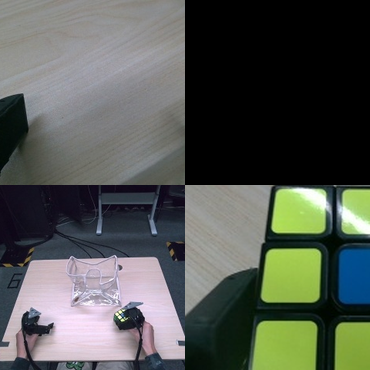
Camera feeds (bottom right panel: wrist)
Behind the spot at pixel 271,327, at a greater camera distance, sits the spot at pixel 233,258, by 0.082 m.
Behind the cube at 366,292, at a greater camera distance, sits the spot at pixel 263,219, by 0.083 m.
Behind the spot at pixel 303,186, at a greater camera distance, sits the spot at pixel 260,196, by 0.081 m.
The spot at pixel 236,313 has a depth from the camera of 0.073 m.
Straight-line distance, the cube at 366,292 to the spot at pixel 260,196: 0.105 m.
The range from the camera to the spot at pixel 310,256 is 0.066 m.
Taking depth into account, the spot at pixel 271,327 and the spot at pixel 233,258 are 0.086 m apart.
